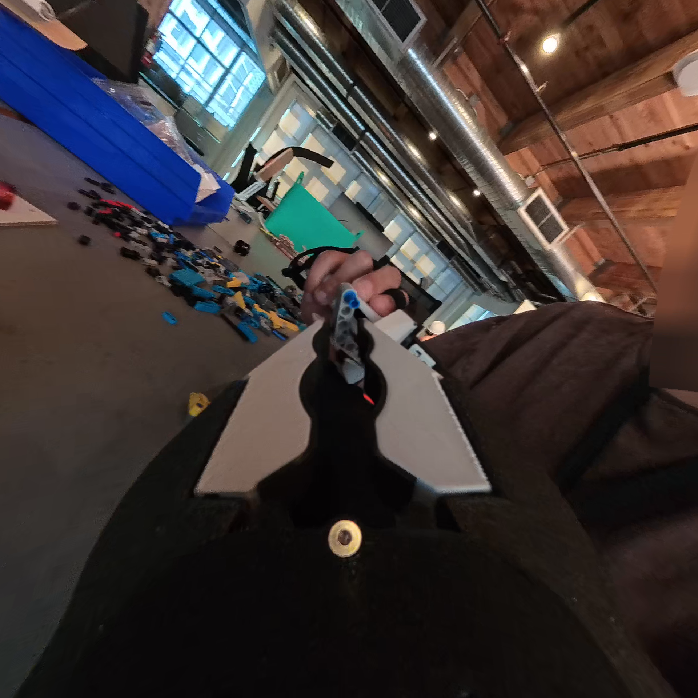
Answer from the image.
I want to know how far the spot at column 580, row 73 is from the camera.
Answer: about 264.2 cm
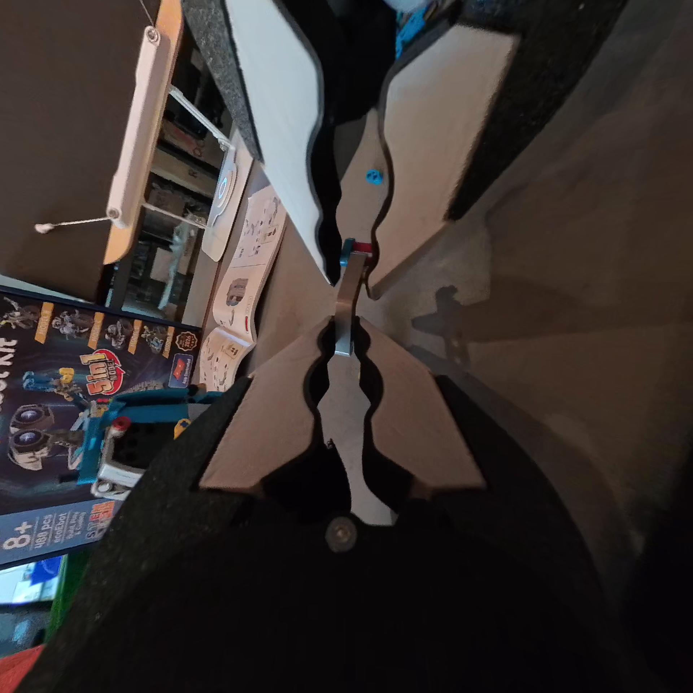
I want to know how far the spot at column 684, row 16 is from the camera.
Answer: about 9.7 cm
